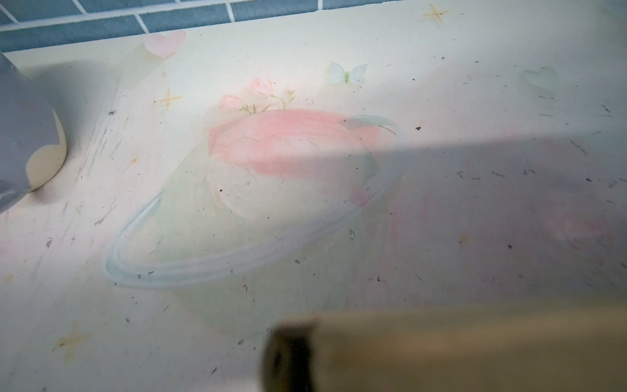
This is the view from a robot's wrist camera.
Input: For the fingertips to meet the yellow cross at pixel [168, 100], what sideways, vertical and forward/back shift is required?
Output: left: 5.8in, up: 3.3in, forward: 8.3in
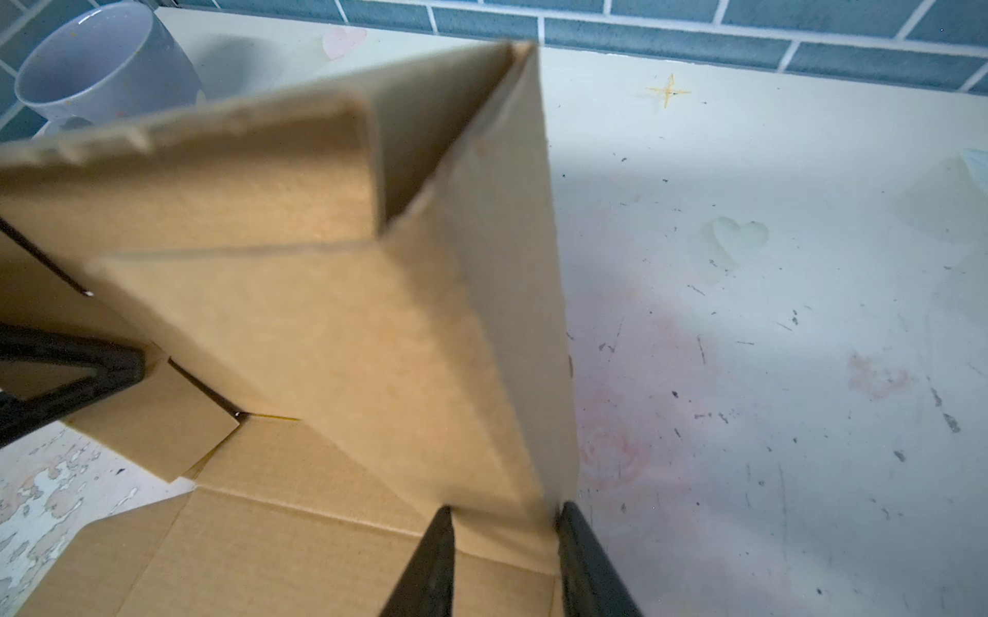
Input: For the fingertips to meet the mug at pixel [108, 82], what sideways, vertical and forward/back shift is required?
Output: left: 11.7in, up: 4.8in, forward: 10.1in
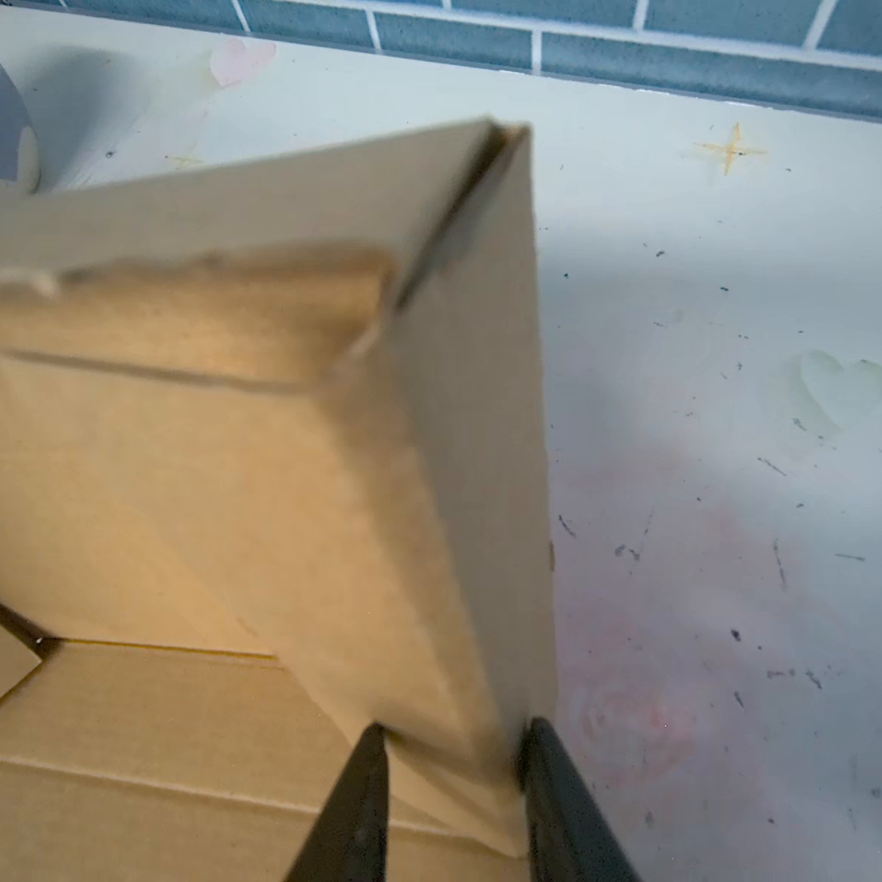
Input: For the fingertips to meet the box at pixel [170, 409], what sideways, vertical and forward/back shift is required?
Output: left: 1.1in, up: 2.7in, back: 0.5in
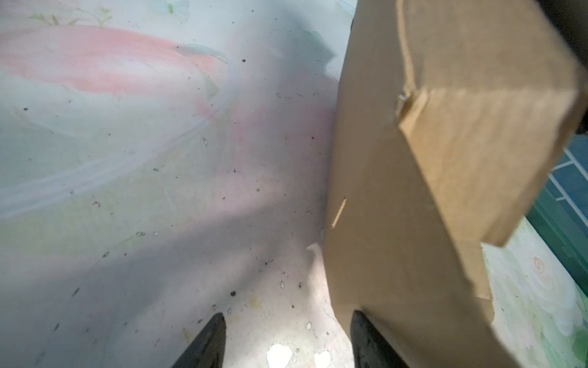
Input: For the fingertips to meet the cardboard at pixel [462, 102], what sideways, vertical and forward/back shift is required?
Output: right: 1.7in, up: 3.3in, back: 0.2in
